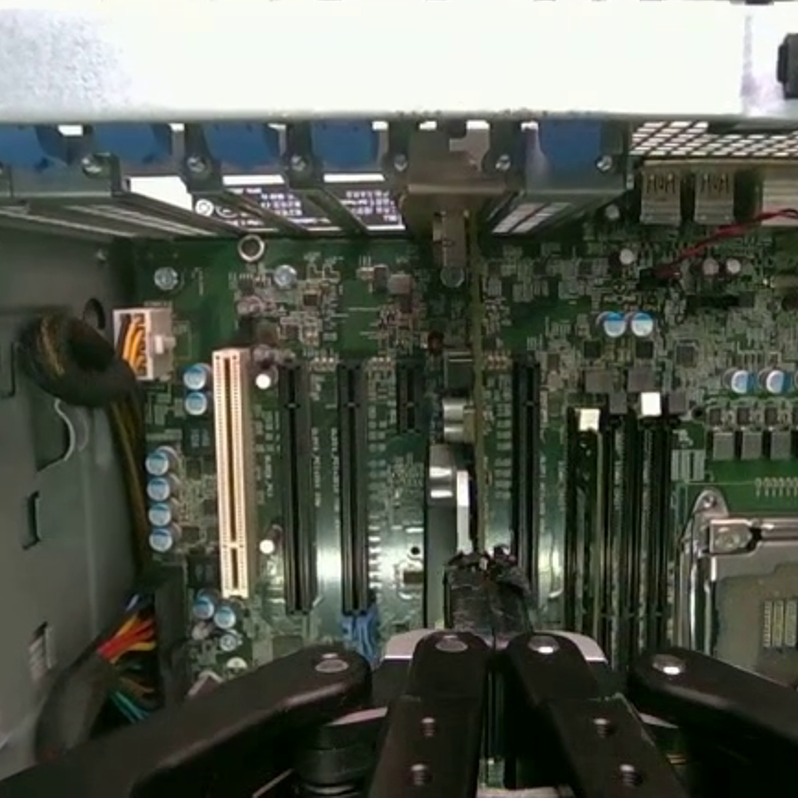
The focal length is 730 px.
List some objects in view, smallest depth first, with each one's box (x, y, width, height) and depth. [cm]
blue plastic latch: [92, 123, 81, 41], 13.3 cm
blue plastic latch: [201, 123, 79, 47], 13.3 cm
blue plastic latch: [311, 122, 69, 49], 13.4 cm
blue plastic latch: [538, 120, 66, 51], 13.5 cm
white PCI slot: [212, 348, 44, 249], 24.4 cm
blue silver capacitor: [182, 363, 30, 28], 24.9 cm
blue silver capacitor: [184, 391, 24, 26], 24.9 cm
blue silver capacitor: [599, 311, 29, 28], 25.1 cm
blue silver capacitor: [147, 501, 26, 26], 25.1 cm
blue silver capacitor: [722, 369, 30, 25], 25.4 cm
black PCIe slot: [335, 363, 34, 251], 25.5 cm
black PCIe slot: [510, 359, 30, 240], 25.6 cm
blue silver capacitor: [214, 603, 24, 27], 25.8 cm
black PCIe slot: [278, 365, 39, 247], 25.8 cm
black memory slot: [641, 418, 35, 231], 26.2 cm

